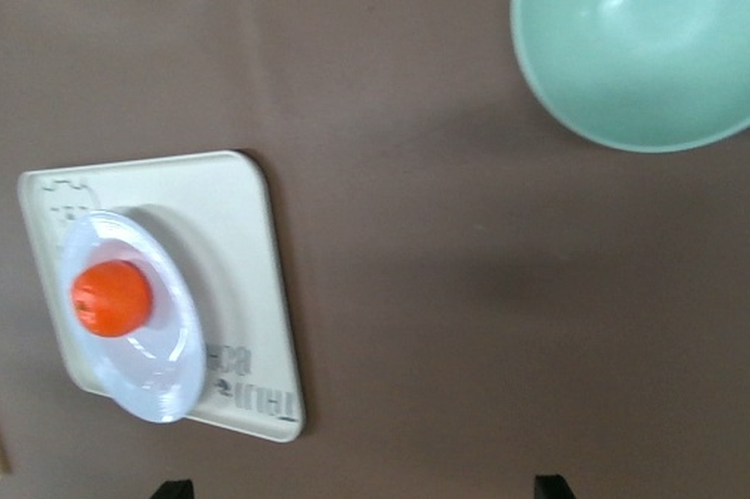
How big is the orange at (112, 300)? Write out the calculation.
Physical span ≈ 7.1 cm
Edges: (95, 265), (128, 331)
Span in the image = √((128 - 95)² + (331 - 265)²) = 74 px
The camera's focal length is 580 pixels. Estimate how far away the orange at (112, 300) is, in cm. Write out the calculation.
Depth = focal length · physical span / span in the image = 580 · 7.1 / 74 = 55.6 cm
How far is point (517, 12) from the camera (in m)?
0.28
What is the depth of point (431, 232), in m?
0.40
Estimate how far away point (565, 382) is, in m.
0.38
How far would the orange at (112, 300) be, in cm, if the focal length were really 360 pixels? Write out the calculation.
Depth = focal length · physical span / span in the image = 360 · 7.1 / 74 = 34.5 cm
